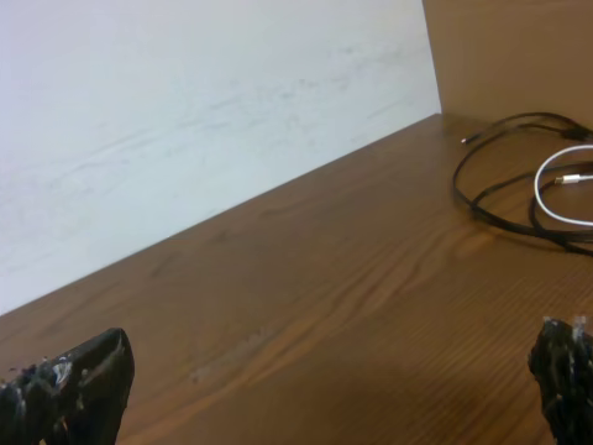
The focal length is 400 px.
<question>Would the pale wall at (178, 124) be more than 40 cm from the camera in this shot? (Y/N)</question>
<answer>Y</answer>
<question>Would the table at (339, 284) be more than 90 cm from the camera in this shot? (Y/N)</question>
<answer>N</answer>
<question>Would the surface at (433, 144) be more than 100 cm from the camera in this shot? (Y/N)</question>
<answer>N</answer>
